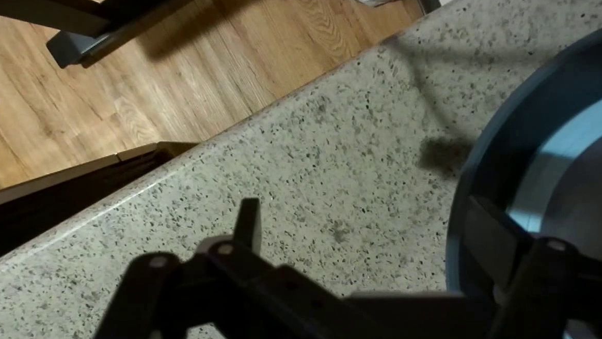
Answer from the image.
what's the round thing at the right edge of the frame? It's a dark blue-grey round container, like a bowl or pan.
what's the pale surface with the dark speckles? It's a countertop with a stone-like finish.
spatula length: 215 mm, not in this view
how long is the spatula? The spatula is 215 mm long.
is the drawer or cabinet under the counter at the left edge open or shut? It looks open, with a dark gap showing inside.
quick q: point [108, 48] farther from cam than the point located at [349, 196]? Yes
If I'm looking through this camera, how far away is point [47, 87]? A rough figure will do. Approximately 1149 mm
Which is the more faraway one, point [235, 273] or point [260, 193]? Point [260, 193]
